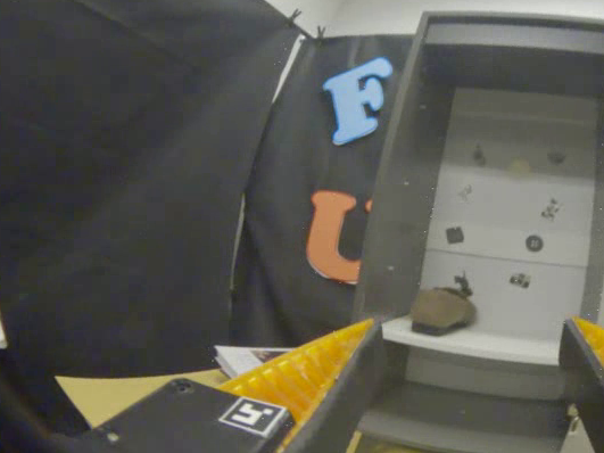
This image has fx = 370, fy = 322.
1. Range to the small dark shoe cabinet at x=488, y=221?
Around 686 mm.
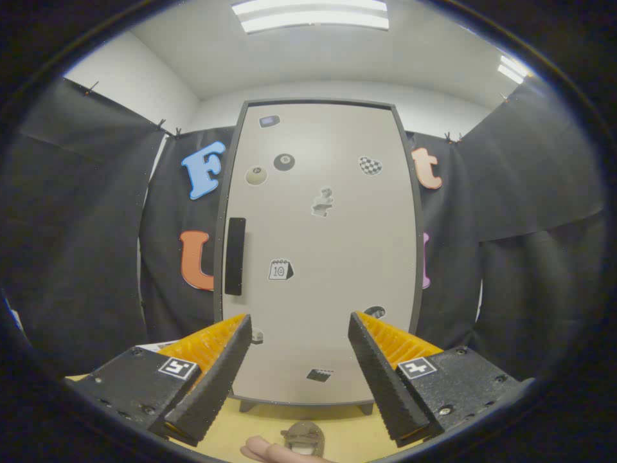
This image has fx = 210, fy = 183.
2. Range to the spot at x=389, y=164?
Around 385 mm.
